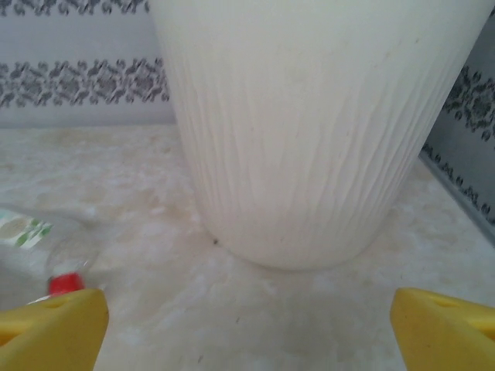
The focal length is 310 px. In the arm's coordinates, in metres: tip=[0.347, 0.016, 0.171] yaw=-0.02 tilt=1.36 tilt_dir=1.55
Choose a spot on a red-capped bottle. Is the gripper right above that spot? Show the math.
Red-capped bottle: at (54, 263)
Going straight down, the gripper lands: below the picture
Error right in the picture ~ -0.167 m
Error up in the picture ~ 0.112 m
Picture right, in the arm's axes = (cos(yaw), sin(yaw)) = (cos(-0.02), sin(-0.02)) = (1.000, -0.020)
Picture up, in the arm's axes = (-sin(yaw), cos(yaw)) = (0.020, 1.000)
Move = error right * picture right + error up * picture up = -0.167 * (1.000, -0.020) + 0.112 * (0.020, 1.000) = (-0.165, 0.115) m
Goal = tip + move = (0.347, 0.016) + (-0.165, 0.115) = (0.182, 0.131) m
Distance to move = sqrt((-0.165)**2 + 0.115**2) = 0.201 m
Lined up (within 0.02 m)? 0.201 >= 0.02, so no
